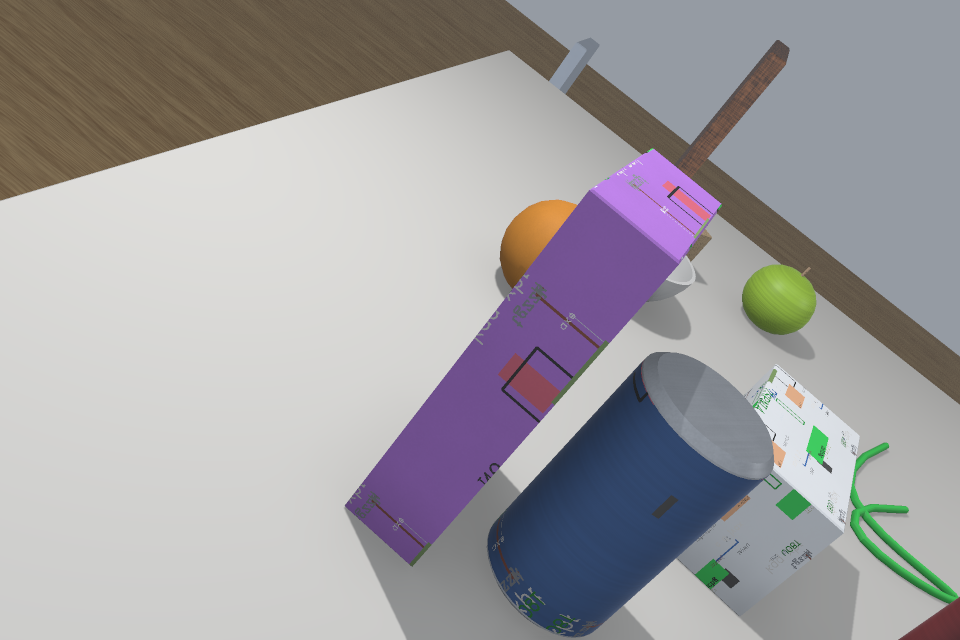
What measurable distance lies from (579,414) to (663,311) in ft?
0.738

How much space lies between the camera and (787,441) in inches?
19.21

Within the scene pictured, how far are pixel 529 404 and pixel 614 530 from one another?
6.8 centimetres

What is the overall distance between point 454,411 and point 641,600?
172mm

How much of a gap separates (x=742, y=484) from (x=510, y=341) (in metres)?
0.105

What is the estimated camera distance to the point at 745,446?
1.144 ft

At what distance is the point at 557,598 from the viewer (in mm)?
379

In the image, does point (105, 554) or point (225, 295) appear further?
point (225, 295)

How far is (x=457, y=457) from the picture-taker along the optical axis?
0.351 metres

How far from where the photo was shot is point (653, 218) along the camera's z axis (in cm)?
31.1

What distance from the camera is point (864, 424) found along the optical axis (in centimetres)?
81.3

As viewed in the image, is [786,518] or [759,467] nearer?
[759,467]

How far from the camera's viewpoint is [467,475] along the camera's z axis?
0.352 meters

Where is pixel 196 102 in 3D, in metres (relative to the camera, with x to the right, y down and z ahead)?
(-0.699, -0.536, 2.228)

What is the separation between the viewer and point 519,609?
1.273 feet

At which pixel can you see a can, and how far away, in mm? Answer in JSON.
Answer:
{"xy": [628, 494], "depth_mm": 351}

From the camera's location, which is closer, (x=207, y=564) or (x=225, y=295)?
(x=207, y=564)

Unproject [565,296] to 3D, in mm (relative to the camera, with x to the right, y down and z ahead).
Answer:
(30, -8, 313)
